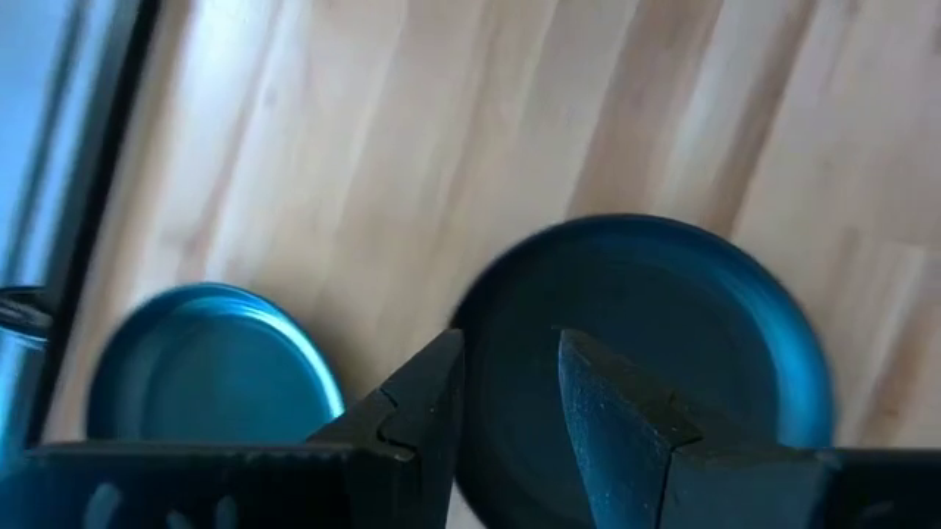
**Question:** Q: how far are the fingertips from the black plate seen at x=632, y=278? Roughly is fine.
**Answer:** approx. 17cm

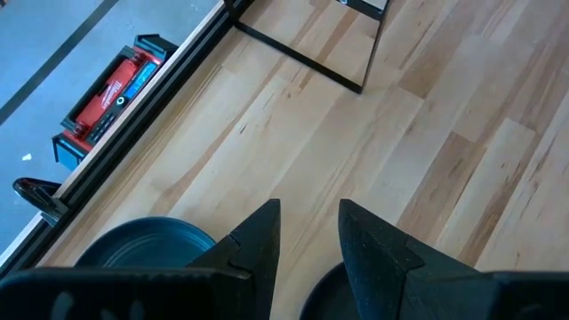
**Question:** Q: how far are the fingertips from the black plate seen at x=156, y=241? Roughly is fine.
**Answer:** approx. 27cm

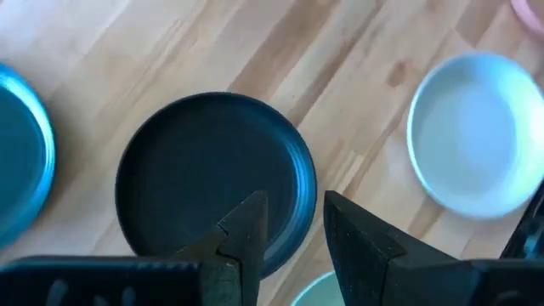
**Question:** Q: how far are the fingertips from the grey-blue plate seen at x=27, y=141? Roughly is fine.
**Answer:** approx. 29cm

